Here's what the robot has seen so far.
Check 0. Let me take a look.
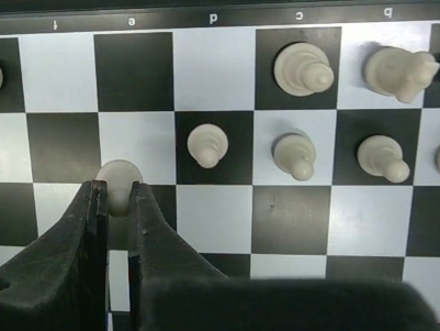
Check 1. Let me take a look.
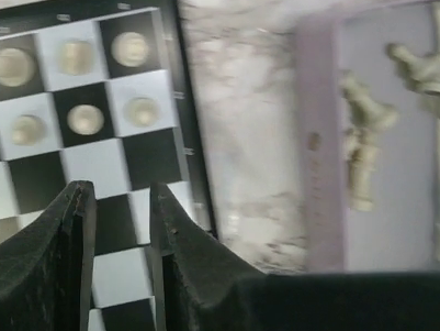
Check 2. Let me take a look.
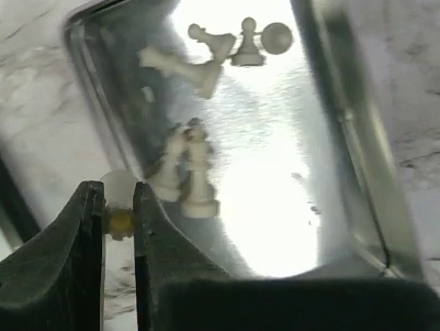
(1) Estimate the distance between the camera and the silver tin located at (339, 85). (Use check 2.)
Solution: 9.9 inches.
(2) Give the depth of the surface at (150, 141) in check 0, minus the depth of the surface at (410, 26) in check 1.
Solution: -3.9 inches.
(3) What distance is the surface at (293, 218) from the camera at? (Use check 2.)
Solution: 10.7 inches.
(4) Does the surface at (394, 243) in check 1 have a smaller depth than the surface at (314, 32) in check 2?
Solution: Nope.
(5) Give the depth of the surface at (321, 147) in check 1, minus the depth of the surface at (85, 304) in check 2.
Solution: 7.2 inches.
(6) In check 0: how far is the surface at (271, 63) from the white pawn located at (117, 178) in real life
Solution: 3.0 inches.
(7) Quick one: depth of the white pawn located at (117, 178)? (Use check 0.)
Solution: 6.3 inches.
